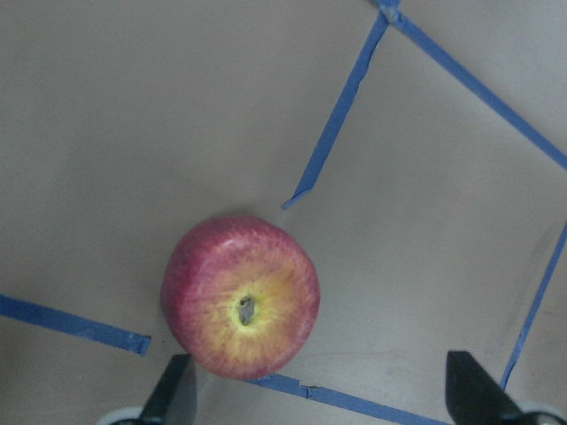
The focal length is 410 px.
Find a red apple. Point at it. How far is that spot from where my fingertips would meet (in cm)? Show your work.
Where the fingertips would meet: at (317, 361), depth ~ 16.0 cm
Red apple: at (241, 287), depth ~ 20.8 cm
Forward = object depth - fingertip depth = 20.8 - 16.0 = 4.8 cm
Right of the fingertips ~ -3.5 cm
Down from the fingertips ~ -2.0 cm
Total distance = sqrt(forward**2 + right**2 + down**2) = sqrt(4.8**2 + (-3.5)**2 + (-2.0)**2) = 6.3 cm
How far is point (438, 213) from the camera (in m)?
0.29
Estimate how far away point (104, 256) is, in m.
0.21
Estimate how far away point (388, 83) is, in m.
0.27
